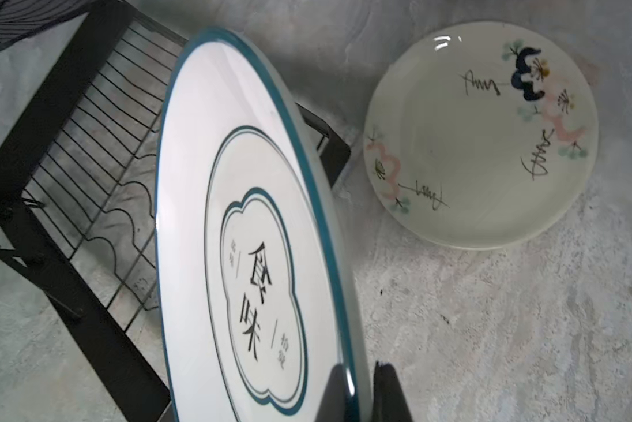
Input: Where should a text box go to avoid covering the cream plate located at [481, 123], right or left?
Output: Left.
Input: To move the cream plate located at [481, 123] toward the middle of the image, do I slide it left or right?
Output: Left.
